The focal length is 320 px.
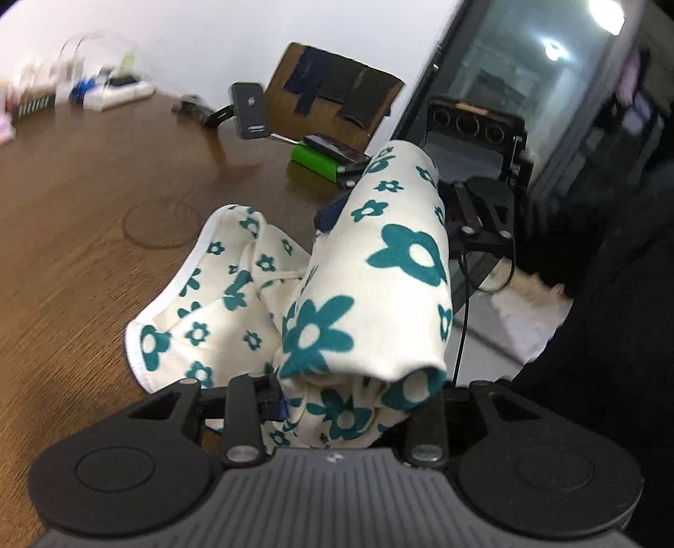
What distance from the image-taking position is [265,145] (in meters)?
0.452

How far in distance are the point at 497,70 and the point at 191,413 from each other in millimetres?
1388

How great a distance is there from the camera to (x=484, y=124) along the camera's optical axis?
233 millimetres

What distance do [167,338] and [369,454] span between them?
6.05 inches

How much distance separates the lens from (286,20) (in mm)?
874

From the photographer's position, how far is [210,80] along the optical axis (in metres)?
0.795

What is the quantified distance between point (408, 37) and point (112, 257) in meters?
1.231

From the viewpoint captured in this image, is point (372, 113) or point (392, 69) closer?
point (372, 113)

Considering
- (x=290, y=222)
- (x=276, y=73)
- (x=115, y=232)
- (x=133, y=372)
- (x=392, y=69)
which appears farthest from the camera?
(x=392, y=69)

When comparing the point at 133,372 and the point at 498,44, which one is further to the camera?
the point at 498,44

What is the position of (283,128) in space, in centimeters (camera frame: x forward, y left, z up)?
(86.6, 17.0, 48.5)

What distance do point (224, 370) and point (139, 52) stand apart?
2.740ft

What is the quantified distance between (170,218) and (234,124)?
0.324m

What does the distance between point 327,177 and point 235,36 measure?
2.590 ft

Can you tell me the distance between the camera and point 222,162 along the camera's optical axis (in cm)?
36.0

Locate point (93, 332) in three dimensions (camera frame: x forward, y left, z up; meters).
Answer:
(0.152, 0.153, -0.028)

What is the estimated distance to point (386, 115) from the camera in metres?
0.826

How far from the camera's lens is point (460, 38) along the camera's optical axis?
2.722 ft

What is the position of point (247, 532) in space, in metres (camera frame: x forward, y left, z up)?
(0.039, 0.015, -0.040)

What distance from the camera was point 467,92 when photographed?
3.256 feet

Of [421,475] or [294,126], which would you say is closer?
[421,475]

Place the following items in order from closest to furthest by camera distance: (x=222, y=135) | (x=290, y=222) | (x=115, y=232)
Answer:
(x=115, y=232)
(x=290, y=222)
(x=222, y=135)

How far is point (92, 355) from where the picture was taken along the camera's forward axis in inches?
5.60
